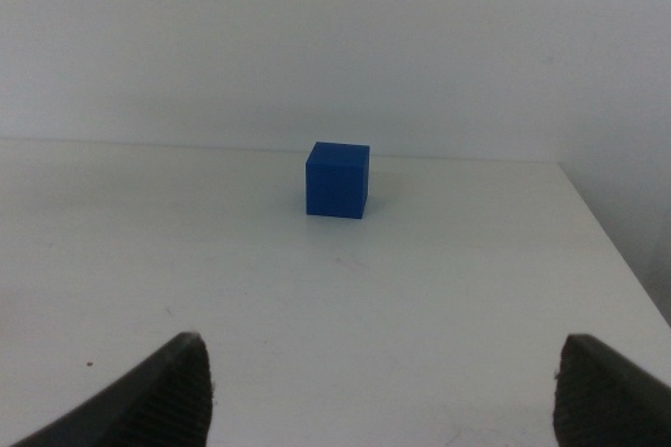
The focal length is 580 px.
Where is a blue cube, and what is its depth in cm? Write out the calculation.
Pixel: (335, 180)
Edges: (334, 217), (339, 144)
Span in pixels = √((339 − 334)² + (217 − 144)²) = 73 px
Actual span ≈ 6.7 cm
Distance from the camera = focal length × actual span / span in pixels = 580 × 6.7 / 73 = 53.2 cm
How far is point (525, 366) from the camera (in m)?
0.354
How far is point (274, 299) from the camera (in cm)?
40.3
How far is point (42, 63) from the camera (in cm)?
60.5
